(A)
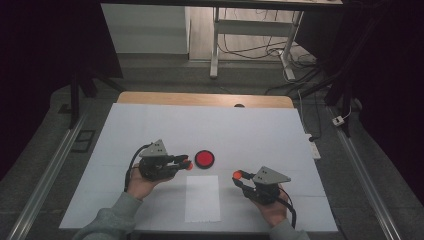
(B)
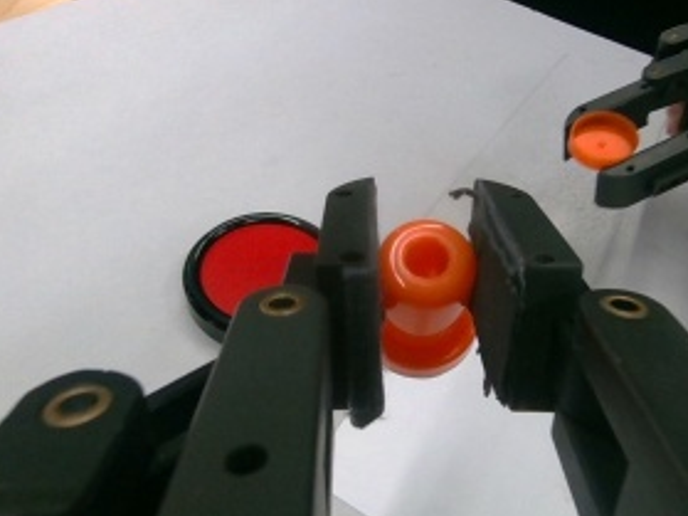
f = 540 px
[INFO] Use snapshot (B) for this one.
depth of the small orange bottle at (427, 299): 10.2 centimetres
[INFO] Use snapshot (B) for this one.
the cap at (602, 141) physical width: 2.7 centimetres
